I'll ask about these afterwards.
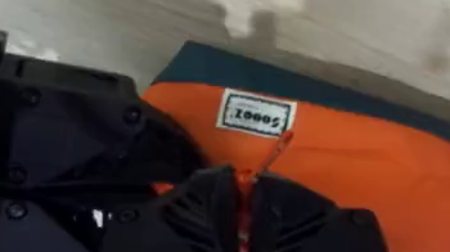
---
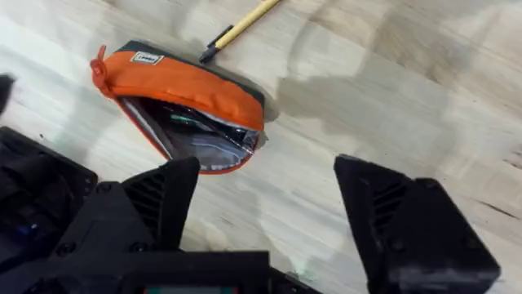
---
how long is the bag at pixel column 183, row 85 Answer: ~8.2 inches
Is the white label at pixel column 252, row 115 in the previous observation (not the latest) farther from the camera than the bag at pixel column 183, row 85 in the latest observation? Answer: No
